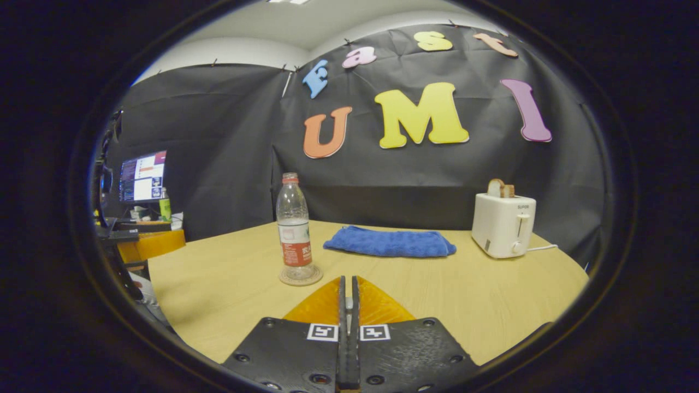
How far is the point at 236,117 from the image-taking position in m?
0.87

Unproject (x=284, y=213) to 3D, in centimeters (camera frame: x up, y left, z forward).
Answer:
(-2.5, 12.0, 29.5)

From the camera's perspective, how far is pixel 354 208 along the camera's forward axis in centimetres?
75.2

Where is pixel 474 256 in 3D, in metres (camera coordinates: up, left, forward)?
(-0.158, -0.309, 0.334)

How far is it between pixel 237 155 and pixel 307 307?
1.16m

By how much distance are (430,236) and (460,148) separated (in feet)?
1.15

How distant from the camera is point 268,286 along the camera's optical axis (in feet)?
0.85

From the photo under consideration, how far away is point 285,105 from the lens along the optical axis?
1021 millimetres

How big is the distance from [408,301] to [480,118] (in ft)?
2.12

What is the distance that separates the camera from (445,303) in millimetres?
196

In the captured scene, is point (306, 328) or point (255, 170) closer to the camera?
point (306, 328)

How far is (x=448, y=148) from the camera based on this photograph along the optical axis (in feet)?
1.67

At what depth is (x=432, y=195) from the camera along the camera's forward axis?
22.07 inches

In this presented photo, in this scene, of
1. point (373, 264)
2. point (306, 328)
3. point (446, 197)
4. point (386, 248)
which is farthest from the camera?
point (446, 197)

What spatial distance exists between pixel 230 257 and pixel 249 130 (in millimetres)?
991

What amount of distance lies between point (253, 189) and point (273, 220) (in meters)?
0.27

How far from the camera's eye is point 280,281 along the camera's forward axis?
11.28 inches

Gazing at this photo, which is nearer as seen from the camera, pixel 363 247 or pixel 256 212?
pixel 363 247

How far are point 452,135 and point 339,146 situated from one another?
0.51 metres

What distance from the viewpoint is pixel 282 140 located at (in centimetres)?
100.4

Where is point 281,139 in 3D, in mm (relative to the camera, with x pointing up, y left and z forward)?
(459, 457, 1010)

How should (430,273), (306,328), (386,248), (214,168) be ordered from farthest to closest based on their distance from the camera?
(214,168)
(386,248)
(430,273)
(306,328)
